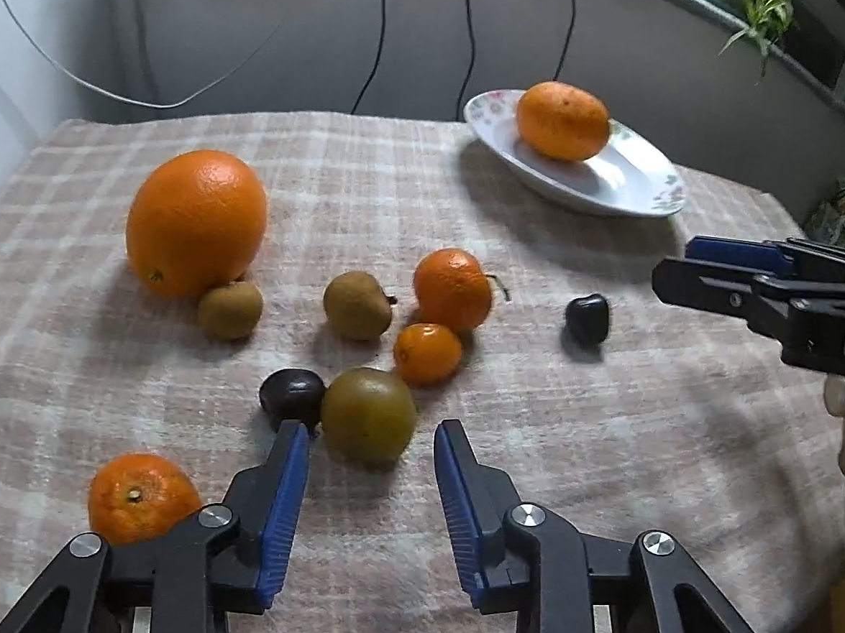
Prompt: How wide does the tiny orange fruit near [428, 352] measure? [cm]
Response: The tiny orange fruit near [428, 352] measures 2.8 cm across.

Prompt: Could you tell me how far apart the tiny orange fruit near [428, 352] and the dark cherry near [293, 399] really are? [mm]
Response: The 3D distance between the tiny orange fruit near [428, 352] and the dark cherry near [293, 399] comes to 54 mm.

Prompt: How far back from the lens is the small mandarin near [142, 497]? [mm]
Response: The estimated depth of the small mandarin near [142, 497] from the camera is 107 mm.

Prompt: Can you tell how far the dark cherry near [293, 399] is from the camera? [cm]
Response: Measured from the camera, the dark cherry near [293, 399] is 14.8 cm away.

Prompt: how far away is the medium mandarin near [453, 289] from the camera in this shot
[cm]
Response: The distance between the lens and the medium mandarin near [453, 289] is 17.4 cm.

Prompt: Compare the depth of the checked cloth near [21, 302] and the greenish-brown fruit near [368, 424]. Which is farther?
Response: Of the checked cloth near [21, 302] and the greenish-brown fruit near [368, 424], the more distant from the viewpoint is the checked cloth.

